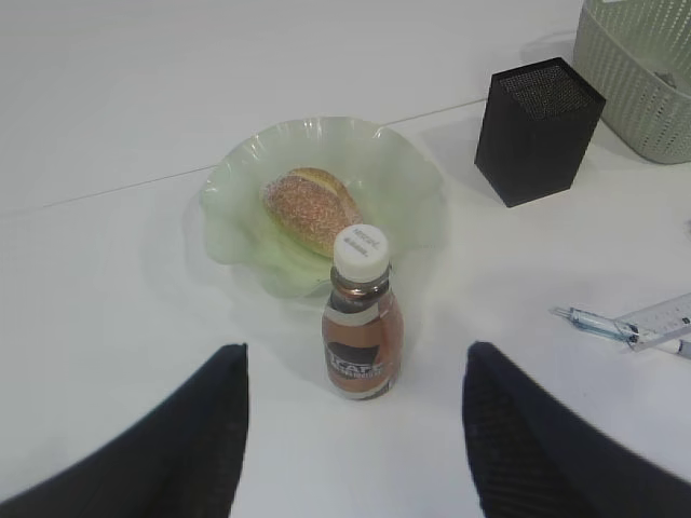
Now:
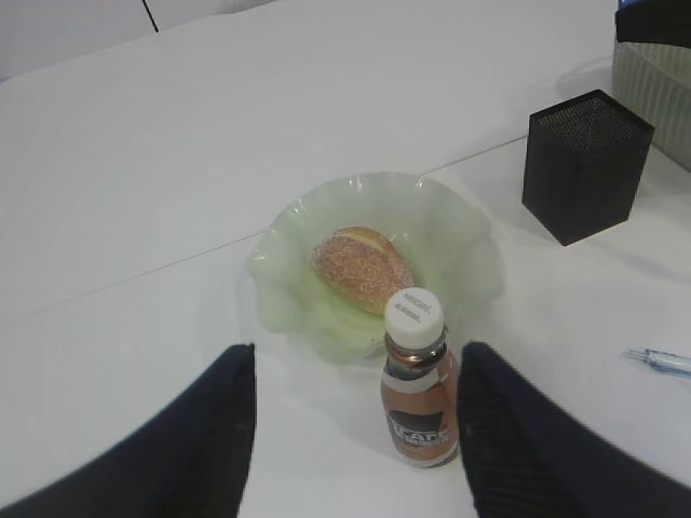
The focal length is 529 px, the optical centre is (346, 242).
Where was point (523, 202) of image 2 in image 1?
[475, 162]
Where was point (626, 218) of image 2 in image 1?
[569, 187]
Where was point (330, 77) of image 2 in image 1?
[299, 15]
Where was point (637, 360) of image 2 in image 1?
[561, 317]
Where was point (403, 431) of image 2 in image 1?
[339, 362]
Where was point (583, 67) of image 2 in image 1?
[548, 37]
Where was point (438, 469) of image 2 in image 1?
[369, 402]
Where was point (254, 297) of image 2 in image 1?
[202, 229]
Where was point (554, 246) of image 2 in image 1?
[500, 207]
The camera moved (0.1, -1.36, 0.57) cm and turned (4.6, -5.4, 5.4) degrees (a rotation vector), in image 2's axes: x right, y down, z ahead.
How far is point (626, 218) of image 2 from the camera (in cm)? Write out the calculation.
Same point in image 1: (569, 187)
Lens distortion: small
Without the rotation = (569, 187) rotated by (-4.6, 5.4, -5.4) degrees = (624, 204)
Shift in y = 204 - 218 = -14 px
Pixels from centre = 204 - 242 = -38 px
Depth = (focal length * move down - pixels from centre * move ahead) / shift = (529 * (-1.36) - (-38) * 0.57) / (-14) = (-719.44 - (-21.66)) / (-14) = -697.78 / (-14) = 49.8 cm
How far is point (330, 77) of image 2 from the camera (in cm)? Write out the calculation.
Same point in image 1: (299, 15)
Lens distortion: small
Without the rotation = (299, 15) rotated by (-4.6, 5.4, -5.4) degrees = (331, 68)
Shift in y = 68 - 77 = -9 px, too small to triangulate
Depth by eye ≈ 78.2 cm
